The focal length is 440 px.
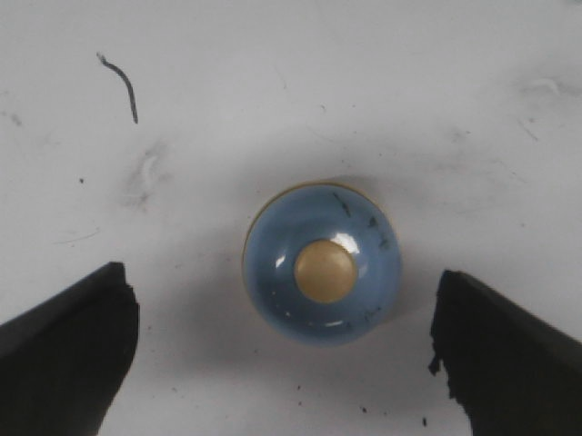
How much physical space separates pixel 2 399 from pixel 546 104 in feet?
0.68

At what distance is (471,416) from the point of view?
0.10 m

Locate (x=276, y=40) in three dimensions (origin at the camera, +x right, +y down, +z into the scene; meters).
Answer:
(-0.006, -0.068, 0.195)

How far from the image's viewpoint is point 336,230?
15.2 cm

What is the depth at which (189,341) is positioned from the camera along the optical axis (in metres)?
0.19

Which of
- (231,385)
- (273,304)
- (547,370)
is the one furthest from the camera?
(231,385)

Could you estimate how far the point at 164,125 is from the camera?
0.19 metres

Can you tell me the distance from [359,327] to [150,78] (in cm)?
13.4

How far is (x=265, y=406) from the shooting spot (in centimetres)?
18.3

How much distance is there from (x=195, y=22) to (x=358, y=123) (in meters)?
0.08

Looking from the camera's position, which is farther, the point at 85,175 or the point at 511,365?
the point at 85,175

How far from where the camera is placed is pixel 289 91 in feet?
0.63

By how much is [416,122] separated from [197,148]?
9.4 cm

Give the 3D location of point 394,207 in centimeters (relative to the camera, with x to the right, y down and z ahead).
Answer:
(4.3, 0.4, 18.8)

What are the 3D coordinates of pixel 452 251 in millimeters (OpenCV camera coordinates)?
(67, 22, 186)

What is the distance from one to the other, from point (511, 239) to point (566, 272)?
1.00 inches

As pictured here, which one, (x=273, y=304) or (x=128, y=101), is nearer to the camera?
(x=273, y=304)

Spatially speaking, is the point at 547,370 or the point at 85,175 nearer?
the point at 547,370

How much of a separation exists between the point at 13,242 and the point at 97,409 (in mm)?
126

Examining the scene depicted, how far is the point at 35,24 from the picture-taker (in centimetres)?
19.7

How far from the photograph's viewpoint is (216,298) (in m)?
0.19

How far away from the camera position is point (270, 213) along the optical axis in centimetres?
16.0

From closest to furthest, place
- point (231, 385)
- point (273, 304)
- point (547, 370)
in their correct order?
point (547, 370) → point (273, 304) → point (231, 385)
